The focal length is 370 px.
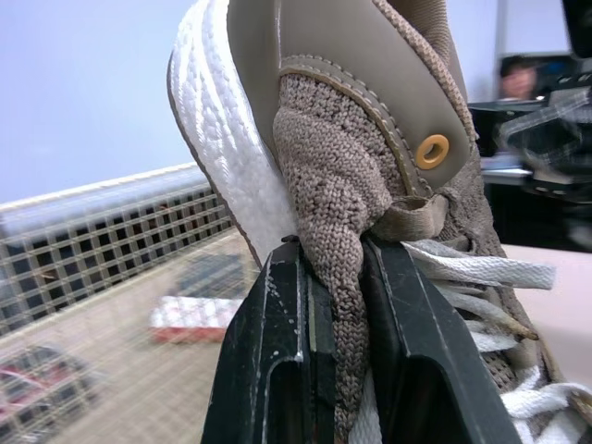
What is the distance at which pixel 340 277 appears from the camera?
7.0 cm

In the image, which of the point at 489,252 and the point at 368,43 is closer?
the point at 368,43

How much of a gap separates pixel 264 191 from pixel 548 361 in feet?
0.289

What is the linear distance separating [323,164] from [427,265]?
0.037 meters

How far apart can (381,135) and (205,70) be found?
59 millimetres

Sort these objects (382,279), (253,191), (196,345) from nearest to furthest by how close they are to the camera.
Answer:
(382,279) → (253,191) → (196,345)

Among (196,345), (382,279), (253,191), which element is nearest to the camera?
(382,279)

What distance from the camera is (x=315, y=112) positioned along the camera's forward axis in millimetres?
83

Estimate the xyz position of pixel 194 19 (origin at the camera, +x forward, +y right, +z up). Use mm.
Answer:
(115, -33, 63)

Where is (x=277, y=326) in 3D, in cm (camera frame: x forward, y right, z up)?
(6.0, -0.4, -1.8)

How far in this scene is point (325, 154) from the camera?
0.078 metres

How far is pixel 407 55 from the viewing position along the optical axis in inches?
3.14

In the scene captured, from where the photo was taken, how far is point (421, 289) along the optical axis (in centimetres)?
6.5

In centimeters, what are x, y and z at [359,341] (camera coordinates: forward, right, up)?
(6.9, 1.2, -2.4)

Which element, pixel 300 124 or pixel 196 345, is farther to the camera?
pixel 196 345

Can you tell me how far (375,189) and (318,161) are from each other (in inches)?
0.52

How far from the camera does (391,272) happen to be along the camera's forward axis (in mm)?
69

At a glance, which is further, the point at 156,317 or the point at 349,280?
the point at 156,317

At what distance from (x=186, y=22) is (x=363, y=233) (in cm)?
9.3

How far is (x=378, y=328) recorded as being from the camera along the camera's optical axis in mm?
65

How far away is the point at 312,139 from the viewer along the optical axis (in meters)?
0.080

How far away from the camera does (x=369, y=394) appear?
0.071m
